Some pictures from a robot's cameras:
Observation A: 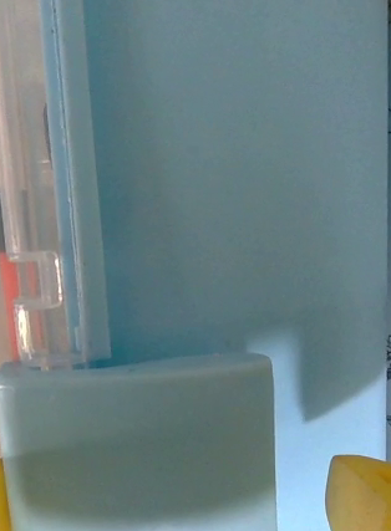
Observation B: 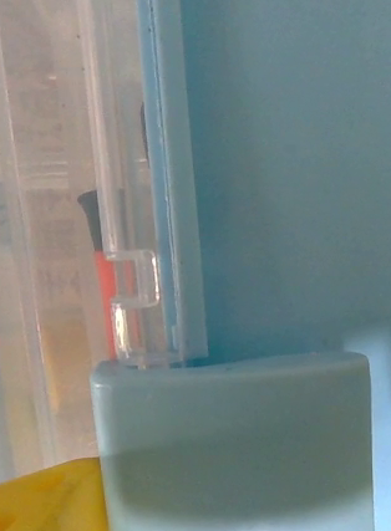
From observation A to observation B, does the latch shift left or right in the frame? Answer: right
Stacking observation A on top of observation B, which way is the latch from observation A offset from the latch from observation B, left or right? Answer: left
